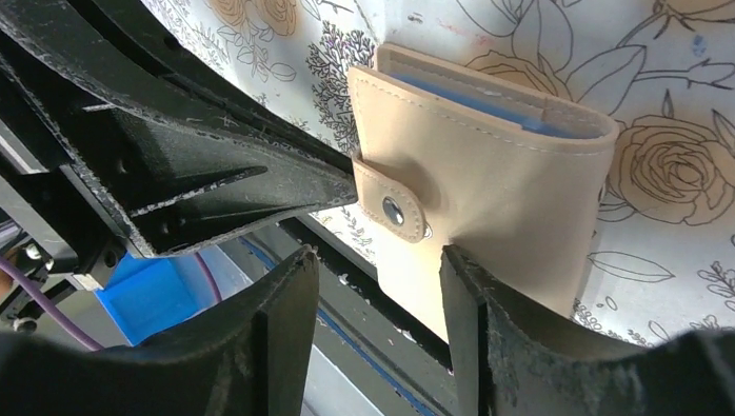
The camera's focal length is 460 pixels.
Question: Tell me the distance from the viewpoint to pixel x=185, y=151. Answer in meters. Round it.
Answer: 0.16 m

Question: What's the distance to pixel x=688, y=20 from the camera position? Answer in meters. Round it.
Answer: 0.08 m

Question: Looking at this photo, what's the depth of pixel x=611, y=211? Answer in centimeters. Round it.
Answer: 11 cm

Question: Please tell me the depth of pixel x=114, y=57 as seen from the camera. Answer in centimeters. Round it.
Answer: 13 cm

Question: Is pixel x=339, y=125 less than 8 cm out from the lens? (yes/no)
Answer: no

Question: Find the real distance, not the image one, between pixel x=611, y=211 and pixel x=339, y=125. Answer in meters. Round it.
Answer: 0.11 m

